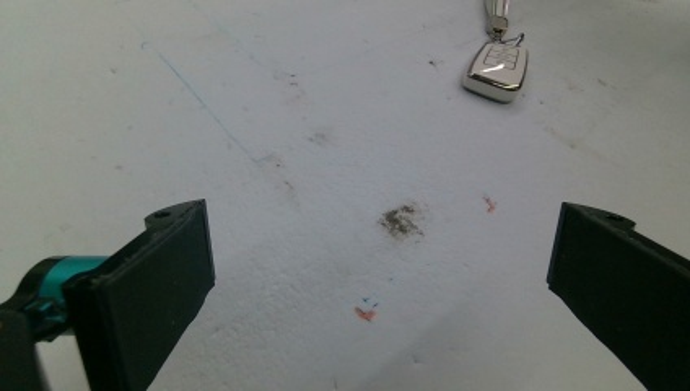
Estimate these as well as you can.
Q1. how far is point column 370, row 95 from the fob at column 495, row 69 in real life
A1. 97 millimetres

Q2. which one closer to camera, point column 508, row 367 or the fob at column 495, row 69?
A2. point column 508, row 367

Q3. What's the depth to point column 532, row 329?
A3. 163 millimetres

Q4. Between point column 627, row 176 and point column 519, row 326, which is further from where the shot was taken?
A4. point column 627, row 176

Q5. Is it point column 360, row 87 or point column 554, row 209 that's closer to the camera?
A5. point column 554, row 209

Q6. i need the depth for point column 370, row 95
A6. 252 millimetres

